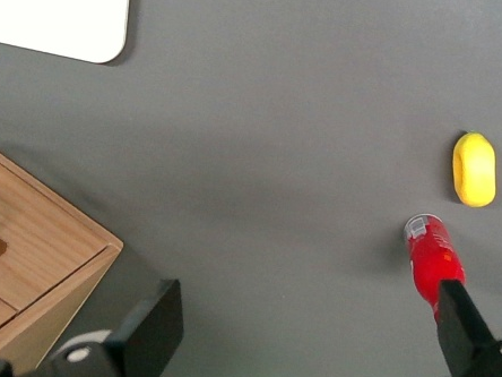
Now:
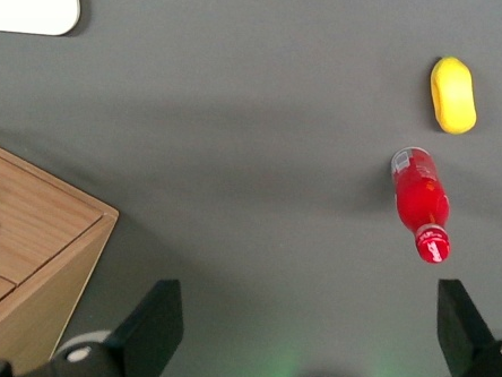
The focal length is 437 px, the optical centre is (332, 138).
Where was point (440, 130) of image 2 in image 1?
[458, 201]
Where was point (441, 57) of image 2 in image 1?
[466, 131]
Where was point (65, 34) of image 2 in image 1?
[105, 63]
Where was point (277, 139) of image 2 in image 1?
[296, 190]
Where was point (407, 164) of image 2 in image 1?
[424, 231]
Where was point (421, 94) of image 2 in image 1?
[442, 164]
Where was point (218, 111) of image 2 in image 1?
[242, 156]
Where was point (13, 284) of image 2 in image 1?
[14, 311]
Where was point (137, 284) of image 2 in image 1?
hidden
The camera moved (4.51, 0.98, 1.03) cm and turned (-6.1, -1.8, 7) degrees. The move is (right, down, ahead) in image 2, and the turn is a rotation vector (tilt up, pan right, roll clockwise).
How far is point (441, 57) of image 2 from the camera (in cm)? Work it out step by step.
In image 1: (466, 131)
Lens distortion: small
With the camera's turn undone = (466, 131) rotated by (6.1, 1.8, -7) degrees = (478, 66)
Parallax in x = 478 - 441 = 37 px
Pixels from centre = 478 - 332 = 146 px
Depth = (focal length * move right - pixels from centre * move ahead) / parallax = (437 * 4.51 - 146 * 1.03) / 37 = (1970.87 - 150.38) / 37 = 1820.49 / 37 = 49.2 cm
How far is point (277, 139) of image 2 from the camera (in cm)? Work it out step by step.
In image 1: (296, 190)
Lens distortion: small
With the camera's turn undone = (296, 190) rotated by (6.1, 1.8, -7) degrees = (314, 146)
Parallax in x = 314 - 277 = 37 px
Pixels from centre = 314 - 332 = -18 px
Depth = (focal length * move right - pixels from centre * move ahead) / parallax = (437 * 4.51 - (-18) * 1.03) / 37 = (1970.87 - (-18.54)) / 37 = 1989.41 / 37 = 53.8 cm
